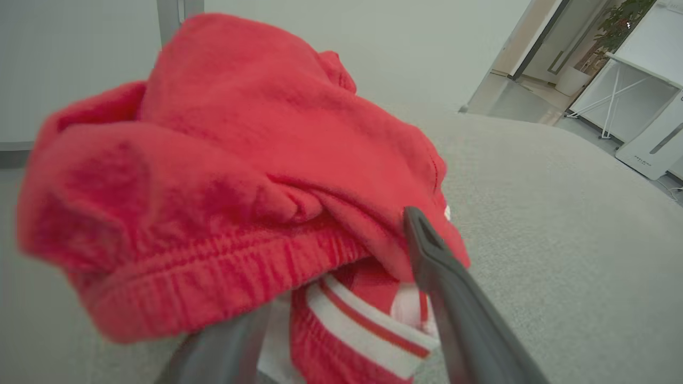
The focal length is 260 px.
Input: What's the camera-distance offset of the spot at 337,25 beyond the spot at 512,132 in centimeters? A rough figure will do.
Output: 15
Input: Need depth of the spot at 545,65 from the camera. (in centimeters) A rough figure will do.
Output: 323
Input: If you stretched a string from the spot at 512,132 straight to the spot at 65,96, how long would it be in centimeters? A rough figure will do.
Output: 85
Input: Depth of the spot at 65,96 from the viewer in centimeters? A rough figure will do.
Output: 48
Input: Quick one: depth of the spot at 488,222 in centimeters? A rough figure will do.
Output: 24
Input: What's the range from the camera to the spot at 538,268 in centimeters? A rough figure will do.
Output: 22
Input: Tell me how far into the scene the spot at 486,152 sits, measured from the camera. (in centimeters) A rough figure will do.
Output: 36
